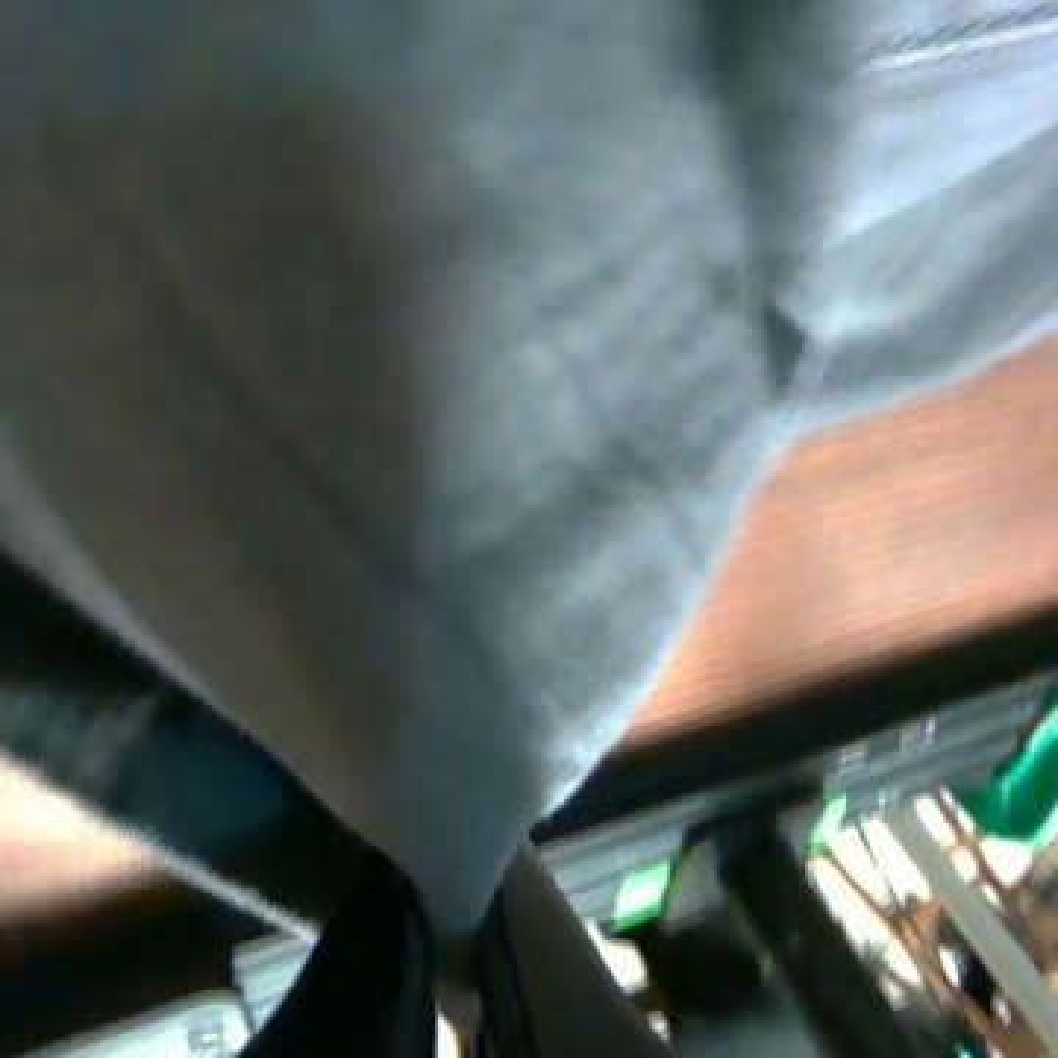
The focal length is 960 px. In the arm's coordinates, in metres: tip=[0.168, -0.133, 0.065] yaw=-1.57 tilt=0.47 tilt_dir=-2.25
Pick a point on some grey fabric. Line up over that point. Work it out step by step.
Grey fabric: pixel (345, 307)
Spot straight below the gripper: (267, 435)
Gap right in the picture ~ 0.015 m
Gap up in the picture ~ 0.015 m
Picture right, in the arm's axes = (cos(yaw), sin(yaw)) = (cos(-1.57), sin(-1.57)) = (0.001, -1.000)
Picture up, in the arm's axes = (-sin(yaw), cos(yaw)) = (1.000, 0.001)
Move = gap right * picture right + gap up * picture up = 0.015 * (0.001, -1.000) + 0.015 * (1.000, 0.001) = (0.015, -0.015) m
Goal = tip + move = (0.168, -0.133) + (0.015, -0.015) = (0.183, -0.148) m
Length of the move = sqrt(0.015**2 + (-0.015)**2) = 0.021 m
Already lined up (within 0.02 m)? 0.021 >= 0.02, so no
